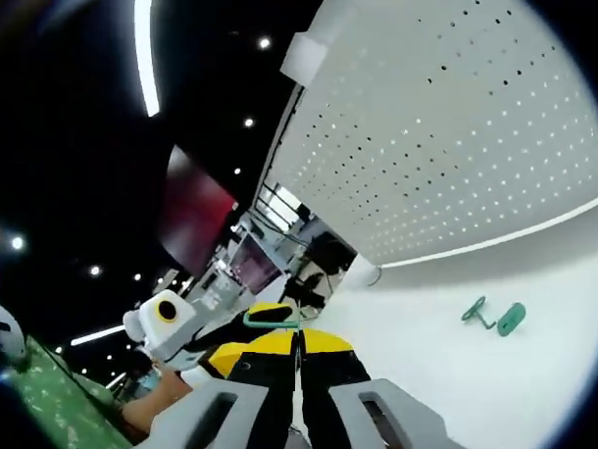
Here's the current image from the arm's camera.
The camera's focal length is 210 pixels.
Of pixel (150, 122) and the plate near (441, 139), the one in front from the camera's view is the plate near (441, 139).
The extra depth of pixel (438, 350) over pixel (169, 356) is 0.049 metres.
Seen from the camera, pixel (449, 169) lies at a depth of 0.213 metres.
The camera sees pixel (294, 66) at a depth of 2.233 metres.
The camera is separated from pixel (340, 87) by 0.228 metres.
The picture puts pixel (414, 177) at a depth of 0.264 metres.
